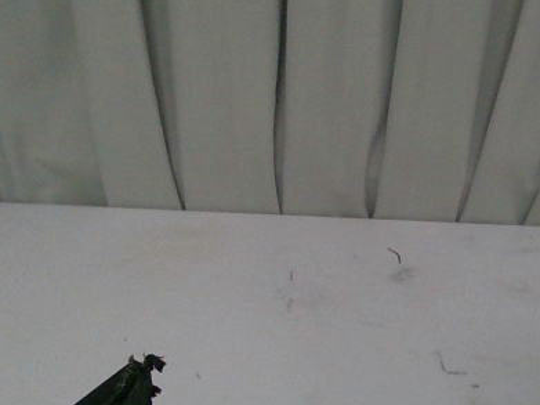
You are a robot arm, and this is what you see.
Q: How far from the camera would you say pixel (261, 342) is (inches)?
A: about 19.3 inches
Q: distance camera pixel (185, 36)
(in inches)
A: about 23.2 inches
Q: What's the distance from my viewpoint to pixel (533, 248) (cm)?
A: about 62.9 centimeters
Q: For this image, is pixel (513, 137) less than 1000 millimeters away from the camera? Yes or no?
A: yes
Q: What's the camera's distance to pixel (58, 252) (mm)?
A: about 635 millimeters
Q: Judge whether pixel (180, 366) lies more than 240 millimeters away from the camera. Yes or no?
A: yes
